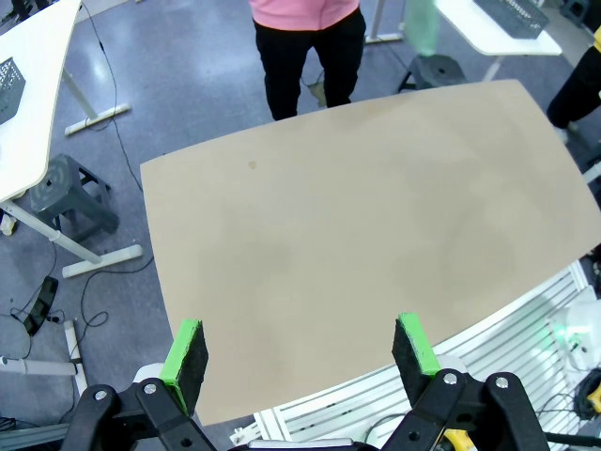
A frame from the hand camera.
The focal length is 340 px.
The depth at the surface at (435, 209) is 72.5 centimeters.
From where the picture was taken, the surface at (494, 297) is about 65.5 centimeters away.
By my estimate, the surface at (311, 67) is 204.1 centimeters from the camera.
From the viewpoint of this photo, the surface at (376, 232) is 70.2 centimeters away.
